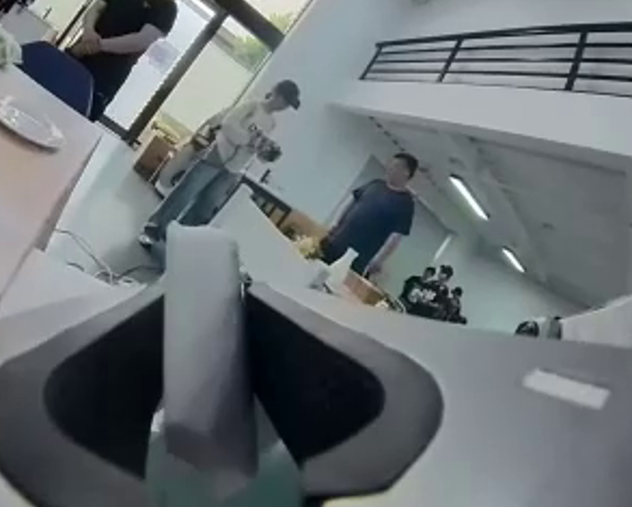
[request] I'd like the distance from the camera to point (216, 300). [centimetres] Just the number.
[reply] 10.0
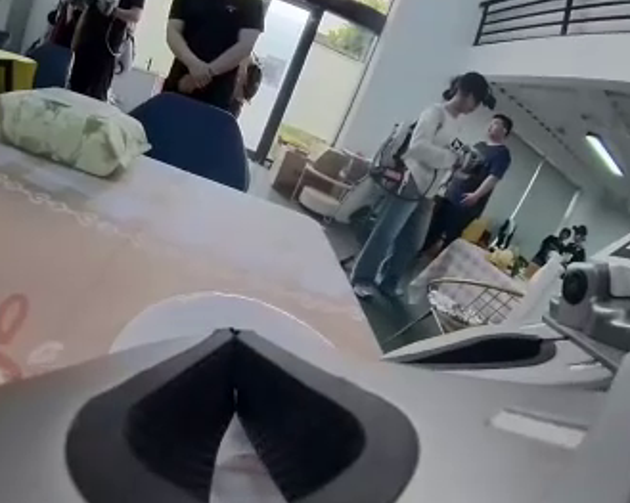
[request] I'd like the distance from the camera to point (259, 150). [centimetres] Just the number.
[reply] 384.8
